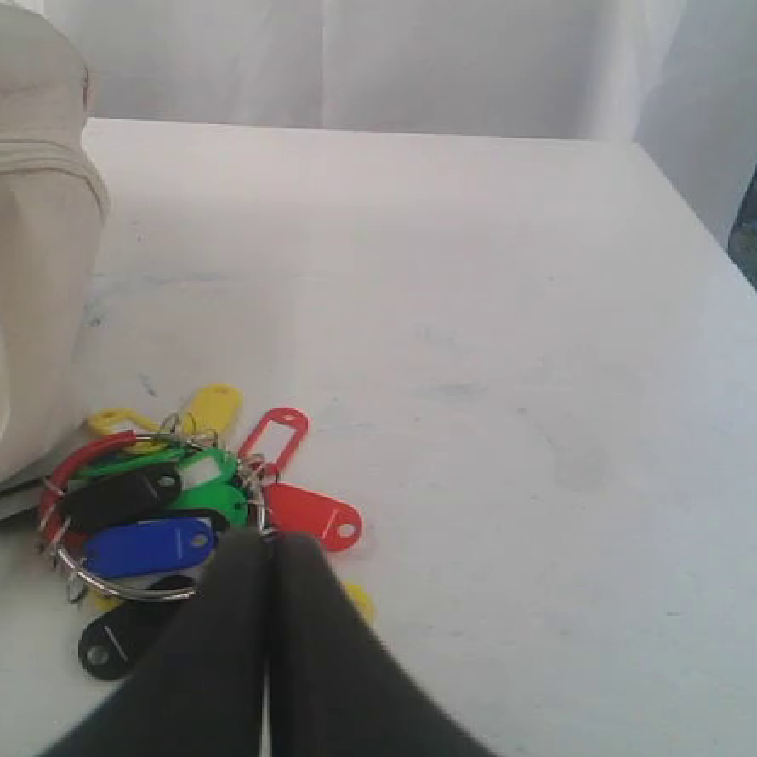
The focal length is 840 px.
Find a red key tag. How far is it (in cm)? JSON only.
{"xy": [300, 511], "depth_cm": 34.9}
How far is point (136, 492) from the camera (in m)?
0.332
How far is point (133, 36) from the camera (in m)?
0.762
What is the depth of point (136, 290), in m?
0.509
